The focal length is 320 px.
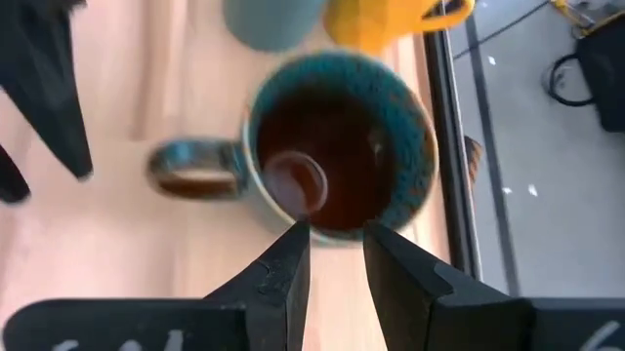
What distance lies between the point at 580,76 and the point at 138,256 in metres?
2.413

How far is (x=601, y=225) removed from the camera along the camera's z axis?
1632mm

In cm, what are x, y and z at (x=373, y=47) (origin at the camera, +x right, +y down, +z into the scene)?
(5.9, -12.0, 29.1)

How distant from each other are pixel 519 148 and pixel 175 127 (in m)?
1.730

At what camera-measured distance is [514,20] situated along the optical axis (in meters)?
1.775

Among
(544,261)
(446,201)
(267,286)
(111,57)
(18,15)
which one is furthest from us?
(544,261)

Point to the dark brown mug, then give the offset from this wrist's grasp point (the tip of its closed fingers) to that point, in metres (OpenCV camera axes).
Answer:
(336, 146), offset (0.008, -0.039, 0.108)

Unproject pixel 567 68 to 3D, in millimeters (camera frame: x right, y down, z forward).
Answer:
(1483, -623, 1798)

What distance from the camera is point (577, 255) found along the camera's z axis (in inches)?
60.75

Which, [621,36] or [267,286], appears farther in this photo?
[621,36]

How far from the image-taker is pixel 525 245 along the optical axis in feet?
4.768

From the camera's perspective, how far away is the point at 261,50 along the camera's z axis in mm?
272

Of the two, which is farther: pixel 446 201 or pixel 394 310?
pixel 446 201

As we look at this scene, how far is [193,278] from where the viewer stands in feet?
0.719

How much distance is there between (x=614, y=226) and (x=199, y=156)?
7.436 ft

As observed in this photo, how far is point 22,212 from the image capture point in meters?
0.233

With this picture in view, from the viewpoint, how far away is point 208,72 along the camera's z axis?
256mm

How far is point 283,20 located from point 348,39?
7.5cm
